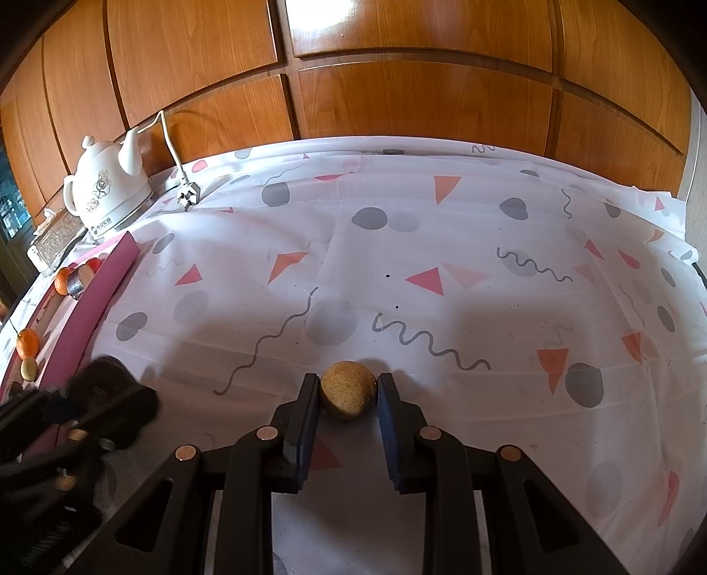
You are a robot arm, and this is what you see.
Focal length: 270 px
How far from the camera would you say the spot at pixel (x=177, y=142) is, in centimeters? 36 cm
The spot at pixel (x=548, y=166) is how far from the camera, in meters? 0.27 m
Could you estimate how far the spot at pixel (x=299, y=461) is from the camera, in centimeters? 7 cm
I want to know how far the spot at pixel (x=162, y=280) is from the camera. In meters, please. 0.19 m
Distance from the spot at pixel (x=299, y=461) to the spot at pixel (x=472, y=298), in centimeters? 13 cm
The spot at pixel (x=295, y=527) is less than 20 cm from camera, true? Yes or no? yes
